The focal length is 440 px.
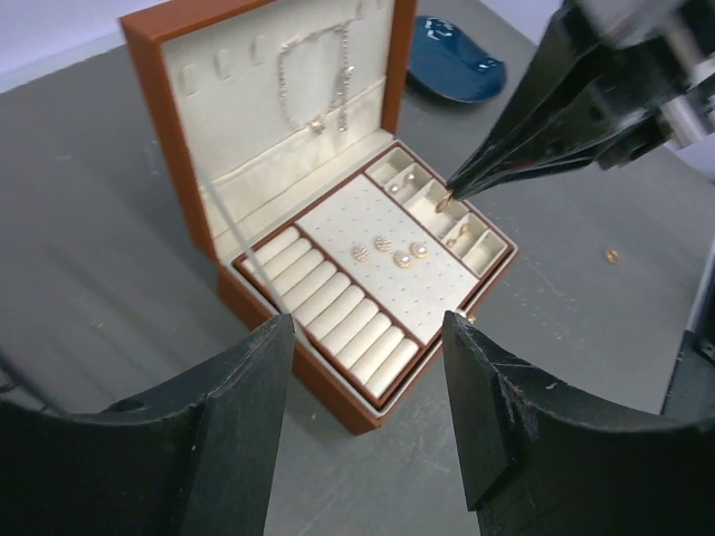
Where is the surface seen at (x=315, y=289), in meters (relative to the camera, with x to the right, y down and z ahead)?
(-0.037, 0.017, 0.345)

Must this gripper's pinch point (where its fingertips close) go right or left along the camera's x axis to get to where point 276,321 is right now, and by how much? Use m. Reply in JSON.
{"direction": "left", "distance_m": 0.028}

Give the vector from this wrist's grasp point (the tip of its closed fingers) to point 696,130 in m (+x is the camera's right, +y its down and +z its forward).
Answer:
(0.122, -0.070, 0.010)

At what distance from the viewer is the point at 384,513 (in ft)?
1.130

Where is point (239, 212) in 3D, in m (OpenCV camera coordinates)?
(-0.098, -0.044, 0.345)

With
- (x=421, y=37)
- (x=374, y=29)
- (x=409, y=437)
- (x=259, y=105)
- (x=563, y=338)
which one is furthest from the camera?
(x=421, y=37)

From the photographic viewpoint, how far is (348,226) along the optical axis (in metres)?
0.379

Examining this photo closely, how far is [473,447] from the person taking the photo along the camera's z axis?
0.105m

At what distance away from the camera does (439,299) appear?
373mm

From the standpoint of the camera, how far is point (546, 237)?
1.755ft

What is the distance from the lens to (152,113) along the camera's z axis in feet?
0.788

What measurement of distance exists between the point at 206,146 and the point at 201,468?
0.251 meters

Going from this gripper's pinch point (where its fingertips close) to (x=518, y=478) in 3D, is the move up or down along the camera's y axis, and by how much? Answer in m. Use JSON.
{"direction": "down", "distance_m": 0.017}

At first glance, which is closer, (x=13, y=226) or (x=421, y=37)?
(x=13, y=226)

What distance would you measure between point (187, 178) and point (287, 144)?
10.1 cm

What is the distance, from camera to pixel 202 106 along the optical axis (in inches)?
10.30

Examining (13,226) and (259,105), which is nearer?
(259,105)

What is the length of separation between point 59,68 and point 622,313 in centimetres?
67.2

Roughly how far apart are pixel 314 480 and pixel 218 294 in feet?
0.565

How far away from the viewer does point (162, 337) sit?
35.3 centimetres

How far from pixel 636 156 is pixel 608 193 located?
1.473ft

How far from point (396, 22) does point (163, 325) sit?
1.044 ft

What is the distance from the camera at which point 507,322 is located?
0.461 m

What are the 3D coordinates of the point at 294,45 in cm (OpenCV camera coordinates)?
(-4.6, -15.1, 29.2)

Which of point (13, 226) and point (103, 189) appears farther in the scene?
point (103, 189)

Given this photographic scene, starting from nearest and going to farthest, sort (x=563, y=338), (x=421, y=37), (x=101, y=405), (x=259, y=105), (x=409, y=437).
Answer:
1. (x=259, y=105)
2. (x=101, y=405)
3. (x=409, y=437)
4. (x=563, y=338)
5. (x=421, y=37)

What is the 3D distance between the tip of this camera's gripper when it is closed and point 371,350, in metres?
0.194
